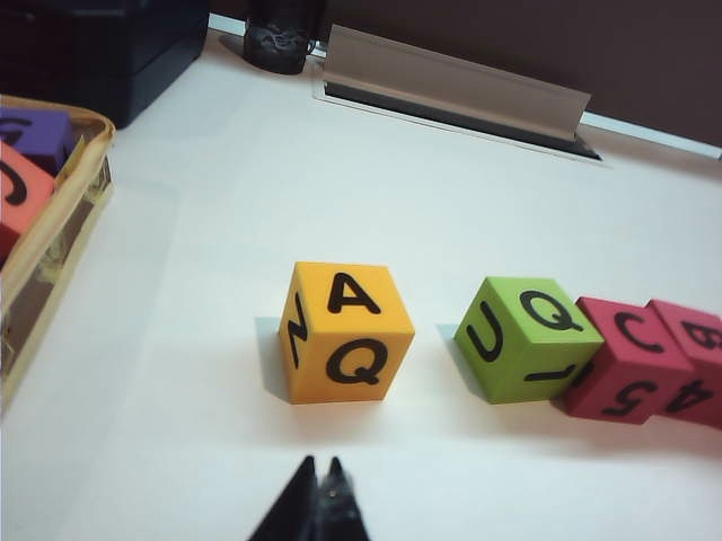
One person says the pink-red block near <640, 369> is left of the lime green block near <525, 338> in the camera view; another says right. Which word did the correct person use: right or left? Right.
Tap the lime green block near <525, 338> on its right side, camera view. Does the lime green block near <525, 338> end up farther or closer, relative to the pink-red block near <640, 369>? Farther.
